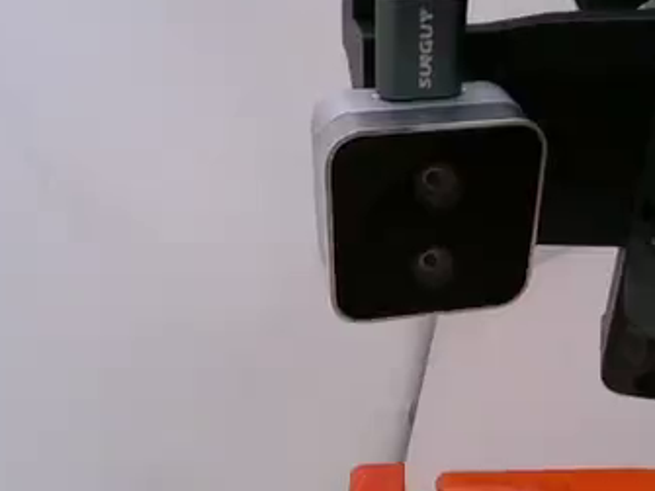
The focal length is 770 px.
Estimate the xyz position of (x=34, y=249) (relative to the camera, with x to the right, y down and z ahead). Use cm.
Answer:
(-18.3, 0.4, 49.9)

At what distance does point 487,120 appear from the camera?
0.472ft

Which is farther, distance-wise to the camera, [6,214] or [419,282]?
[6,214]

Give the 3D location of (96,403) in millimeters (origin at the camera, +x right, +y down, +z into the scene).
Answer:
(-141, 98, 477)

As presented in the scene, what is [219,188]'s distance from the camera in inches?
27.77

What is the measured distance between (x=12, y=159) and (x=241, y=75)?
1.175 ft

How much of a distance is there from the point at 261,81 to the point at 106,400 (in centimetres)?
47.7

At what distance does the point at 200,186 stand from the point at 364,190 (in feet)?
1.795

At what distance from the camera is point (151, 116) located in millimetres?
671

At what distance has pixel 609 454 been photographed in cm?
58.3

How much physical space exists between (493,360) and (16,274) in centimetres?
51.2

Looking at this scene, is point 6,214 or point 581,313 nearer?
point 6,214

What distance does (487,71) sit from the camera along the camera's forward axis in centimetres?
15.5

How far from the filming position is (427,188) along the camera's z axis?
14.8 cm

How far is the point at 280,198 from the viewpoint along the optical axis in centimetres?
78.7

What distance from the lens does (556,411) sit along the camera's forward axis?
673mm

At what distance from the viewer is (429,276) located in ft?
0.516

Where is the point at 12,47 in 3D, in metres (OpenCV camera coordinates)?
(-0.220, -0.138, 0.571)

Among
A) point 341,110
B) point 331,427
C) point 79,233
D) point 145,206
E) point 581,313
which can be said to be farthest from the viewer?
point 581,313

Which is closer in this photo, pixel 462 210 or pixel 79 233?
pixel 462 210

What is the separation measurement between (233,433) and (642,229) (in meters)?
0.470

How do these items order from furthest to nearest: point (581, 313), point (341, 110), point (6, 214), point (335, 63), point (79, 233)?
point (335, 63) > point (581, 313) > point (79, 233) > point (6, 214) > point (341, 110)
